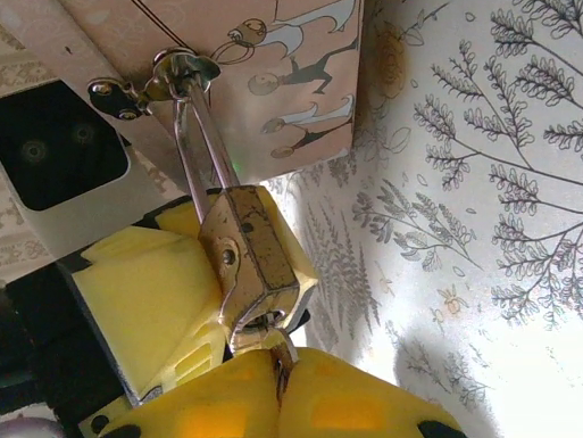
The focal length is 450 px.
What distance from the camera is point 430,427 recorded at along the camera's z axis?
6.3 cm

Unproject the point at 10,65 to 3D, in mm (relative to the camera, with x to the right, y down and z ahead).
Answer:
(-449, -245, 675)

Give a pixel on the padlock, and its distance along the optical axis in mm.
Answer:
(251, 255), 85 mm

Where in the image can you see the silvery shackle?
[198,154]

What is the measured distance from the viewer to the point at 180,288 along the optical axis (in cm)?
9.6

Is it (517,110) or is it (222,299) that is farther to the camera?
(517,110)

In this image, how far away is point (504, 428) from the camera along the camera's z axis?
0.163 metres

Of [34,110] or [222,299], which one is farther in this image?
[34,110]

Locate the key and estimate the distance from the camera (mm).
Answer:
(277, 349), 88 mm

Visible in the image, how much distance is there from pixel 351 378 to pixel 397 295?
15.6 cm

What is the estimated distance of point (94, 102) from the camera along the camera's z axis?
4.92 inches

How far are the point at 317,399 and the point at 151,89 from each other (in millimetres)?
100

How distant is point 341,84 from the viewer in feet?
0.552

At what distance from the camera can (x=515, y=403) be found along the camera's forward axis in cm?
15.3

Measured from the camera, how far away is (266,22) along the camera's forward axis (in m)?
0.127

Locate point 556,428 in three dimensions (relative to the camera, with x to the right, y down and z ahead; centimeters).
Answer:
(7.9, 6.2, 13.7)

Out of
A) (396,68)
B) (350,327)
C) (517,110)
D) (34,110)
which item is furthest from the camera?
(350,327)

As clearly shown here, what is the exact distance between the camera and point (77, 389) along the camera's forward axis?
5.78 inches

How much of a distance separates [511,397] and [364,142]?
0.407 ft

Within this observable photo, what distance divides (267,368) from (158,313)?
31 millimetres
